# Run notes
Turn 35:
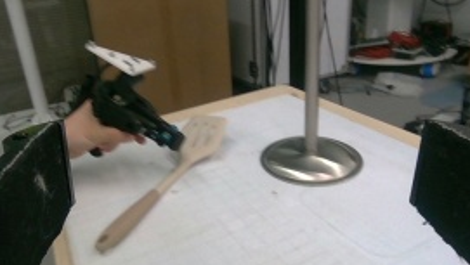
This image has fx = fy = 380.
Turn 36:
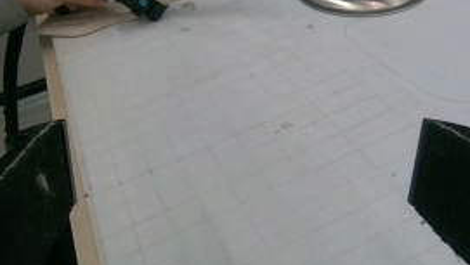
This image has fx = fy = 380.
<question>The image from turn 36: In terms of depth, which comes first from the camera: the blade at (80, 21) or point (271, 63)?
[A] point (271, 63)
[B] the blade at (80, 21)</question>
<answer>[A] point (271, 63)</answer>
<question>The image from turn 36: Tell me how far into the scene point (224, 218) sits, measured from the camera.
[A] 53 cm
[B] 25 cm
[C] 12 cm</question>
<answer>[B] 25 cm</answer>
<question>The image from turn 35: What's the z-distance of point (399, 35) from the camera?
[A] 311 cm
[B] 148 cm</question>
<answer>[A] 311 cm</answer>
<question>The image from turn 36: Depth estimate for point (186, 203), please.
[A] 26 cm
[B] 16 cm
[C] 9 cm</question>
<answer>[A] 26 cm</answer>
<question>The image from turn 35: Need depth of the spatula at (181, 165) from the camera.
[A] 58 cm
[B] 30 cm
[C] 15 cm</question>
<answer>[A] 58 cm</answer>
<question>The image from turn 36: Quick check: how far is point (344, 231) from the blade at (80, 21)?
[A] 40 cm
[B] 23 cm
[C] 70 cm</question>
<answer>[A] 40 cm</answer>
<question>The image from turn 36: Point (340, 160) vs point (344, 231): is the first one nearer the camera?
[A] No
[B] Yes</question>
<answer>[A] No</answer>
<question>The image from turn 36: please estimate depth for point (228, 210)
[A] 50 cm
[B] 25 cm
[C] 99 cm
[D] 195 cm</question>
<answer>[B] 25 cm</answer>
